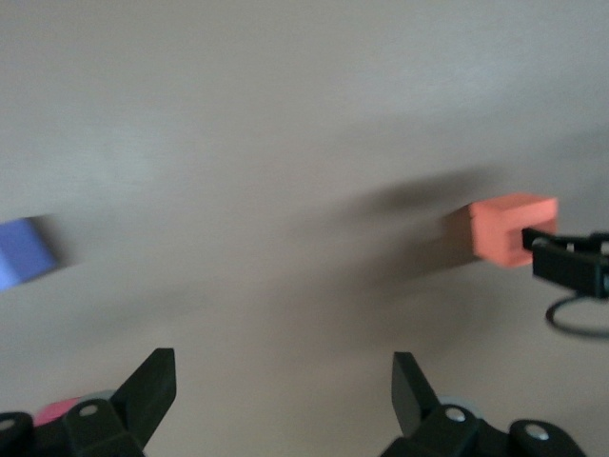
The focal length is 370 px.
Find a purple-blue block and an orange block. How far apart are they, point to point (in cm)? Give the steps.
Purple-blue block: pixel (21, 251), depth ~ 36.4 cm
Orange block: pixel (509, 228), depth ~ 36.7 cm
Difference in the image plane ~ 48.8 cm
Depth difference = 36.7 - 36.4 = 0.3 cm
Straight-line distance = sqrt(difference in the image plane**2 + depth difference**2) = sqrt(48.8**2 + 0.3**2) = 48.8 cm
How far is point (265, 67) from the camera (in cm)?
37.6
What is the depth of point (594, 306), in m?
0.470
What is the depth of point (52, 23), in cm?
35.2
